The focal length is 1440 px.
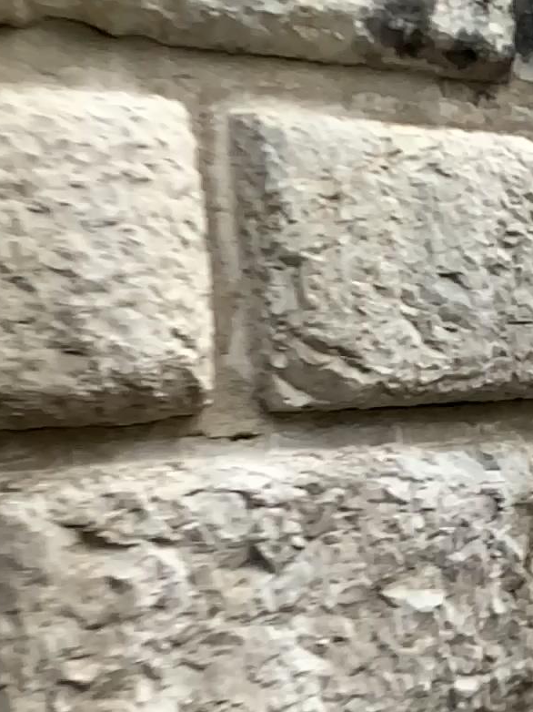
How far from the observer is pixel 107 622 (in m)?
1.54

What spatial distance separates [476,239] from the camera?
6.08ft

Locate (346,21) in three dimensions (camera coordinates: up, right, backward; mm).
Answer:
(417, 101, -1835)

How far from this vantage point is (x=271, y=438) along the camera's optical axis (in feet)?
5.74

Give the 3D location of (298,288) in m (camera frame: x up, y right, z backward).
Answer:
(0.08, 0.04, -1.74)

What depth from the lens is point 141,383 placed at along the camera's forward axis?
1594 millimetres

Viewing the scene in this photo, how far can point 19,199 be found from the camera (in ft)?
5.06

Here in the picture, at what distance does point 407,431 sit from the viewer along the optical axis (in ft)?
6.06

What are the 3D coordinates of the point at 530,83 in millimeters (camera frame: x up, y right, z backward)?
(379, 369, -2019)

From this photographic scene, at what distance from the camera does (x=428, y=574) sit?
175 centimetres

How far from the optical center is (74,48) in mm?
1686

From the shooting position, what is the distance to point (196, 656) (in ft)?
5.19
